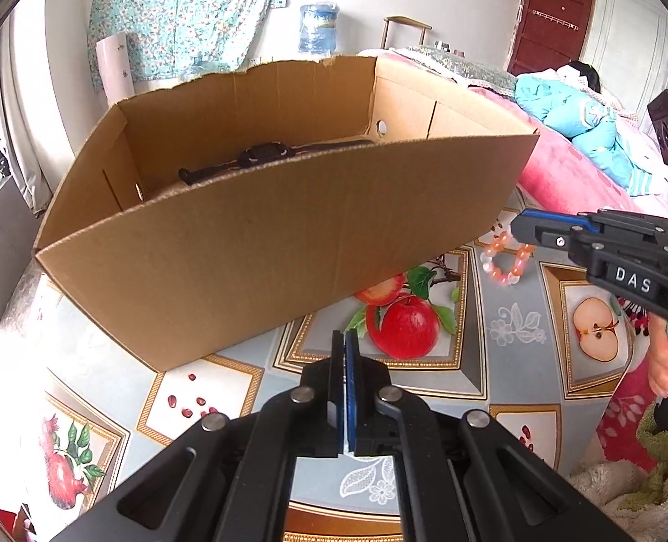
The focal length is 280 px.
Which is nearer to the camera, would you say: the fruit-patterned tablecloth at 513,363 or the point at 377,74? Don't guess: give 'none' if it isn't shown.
fruit-patterned tablecloth at 513,363
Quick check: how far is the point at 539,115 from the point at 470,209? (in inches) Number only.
31.5
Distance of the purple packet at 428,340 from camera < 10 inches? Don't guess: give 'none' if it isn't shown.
none
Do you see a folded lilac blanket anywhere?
No.
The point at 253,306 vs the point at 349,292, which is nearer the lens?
point at 253,306
